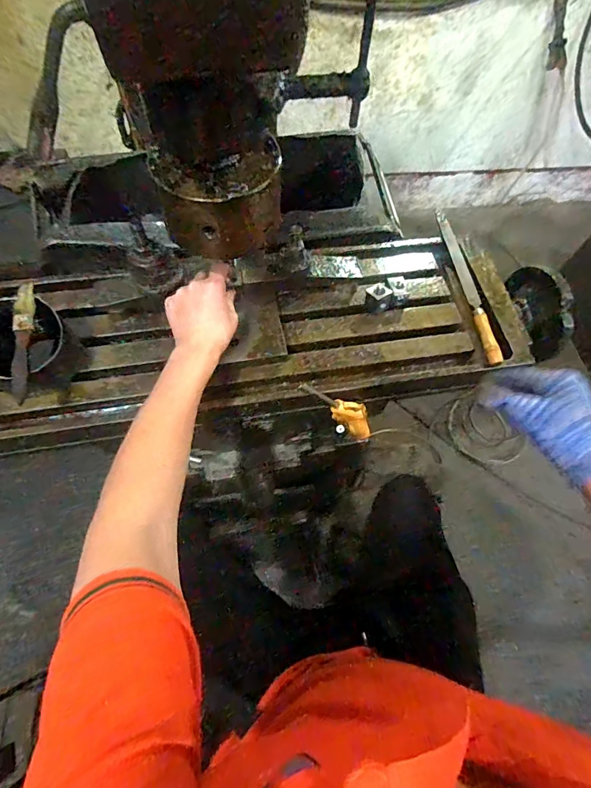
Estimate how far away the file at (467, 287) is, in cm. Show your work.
Opposite edges: (442, 212), (497, 366)
Actual size parallel to the image plane: about 24.4 cm
Apparent size = sqrt((497 - 442)^2 + (366 - 212)^2) = 164 px
Focal length: about 410 px
Distance = focal length * actual size / apparent size = 410 * 24.4 / 164 = 61.0 cm
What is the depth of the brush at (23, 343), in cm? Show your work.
Opposite edges: (28, 282), (18, 404)
Actual size parallel to the image plane: about 14.7 cm
Apparent size = sqrt((28 - 18)^2 + (404 - 282)^2) = 122 px
Distance = focal length * actual size / apparent size = 410 * 14.7 / 122 = 49.4 cm
